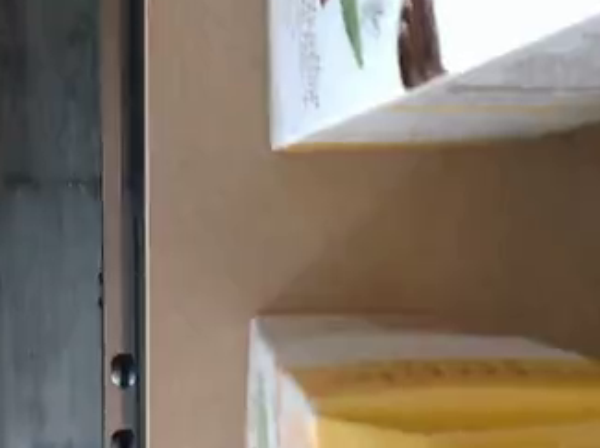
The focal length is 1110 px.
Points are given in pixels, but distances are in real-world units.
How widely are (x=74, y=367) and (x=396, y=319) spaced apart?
2.479 ft

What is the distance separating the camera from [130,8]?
0.285m

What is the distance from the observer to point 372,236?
0.264 meters

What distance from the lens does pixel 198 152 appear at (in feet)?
0.844

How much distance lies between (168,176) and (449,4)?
0.451 feet

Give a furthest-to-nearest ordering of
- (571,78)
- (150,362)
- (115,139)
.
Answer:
(115,139) → (150,362) → (571,78)

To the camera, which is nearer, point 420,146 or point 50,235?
point 420,146

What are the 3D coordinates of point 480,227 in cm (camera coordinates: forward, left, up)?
(26.9, -4.3, -0.1)

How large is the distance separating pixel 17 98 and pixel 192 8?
0.739 m

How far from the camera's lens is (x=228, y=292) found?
0.258 meters

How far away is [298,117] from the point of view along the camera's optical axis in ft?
0.739

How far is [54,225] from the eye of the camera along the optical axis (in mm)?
963

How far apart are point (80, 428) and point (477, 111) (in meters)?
0.837

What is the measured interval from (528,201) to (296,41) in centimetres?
8.0

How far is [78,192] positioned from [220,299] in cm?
73.3

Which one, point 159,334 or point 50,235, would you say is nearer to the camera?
point 159,334

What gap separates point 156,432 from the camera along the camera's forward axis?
0.255 m

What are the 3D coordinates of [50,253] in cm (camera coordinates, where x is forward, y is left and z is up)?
(96.2, 21.8, -2.6)

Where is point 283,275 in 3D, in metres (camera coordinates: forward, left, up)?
(0.261, 0.004, -0.012)

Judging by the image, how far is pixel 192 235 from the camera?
0.257 metres

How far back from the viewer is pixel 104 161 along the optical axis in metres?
0.923

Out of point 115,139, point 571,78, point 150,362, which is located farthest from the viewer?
point 115,139
